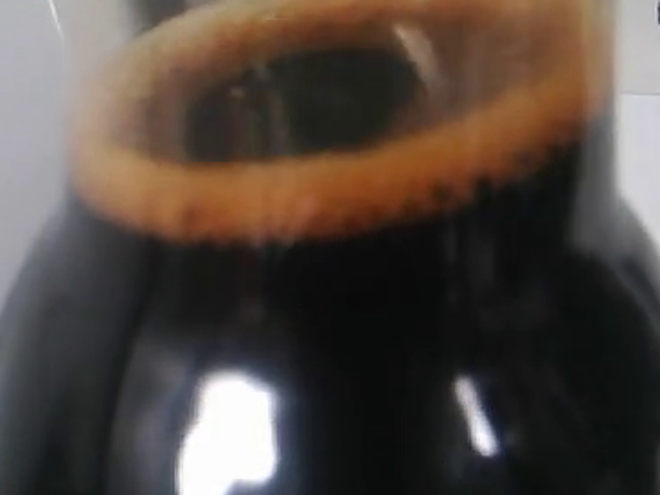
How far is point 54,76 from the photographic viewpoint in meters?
1.056

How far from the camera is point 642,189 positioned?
57.8 cm

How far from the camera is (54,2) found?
1034 millimetres

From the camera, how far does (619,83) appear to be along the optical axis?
732 mm
